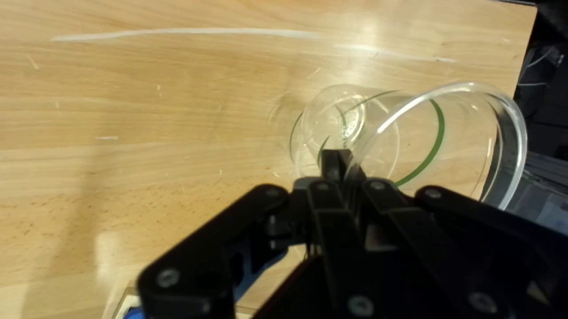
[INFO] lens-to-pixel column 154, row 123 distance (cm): 32
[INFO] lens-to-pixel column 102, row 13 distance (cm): 28
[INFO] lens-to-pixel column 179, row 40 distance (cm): 31
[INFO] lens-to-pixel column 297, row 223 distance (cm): 12
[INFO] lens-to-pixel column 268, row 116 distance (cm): 36
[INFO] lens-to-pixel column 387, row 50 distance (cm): 39
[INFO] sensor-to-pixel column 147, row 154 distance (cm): 32
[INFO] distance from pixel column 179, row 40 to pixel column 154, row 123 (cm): 8
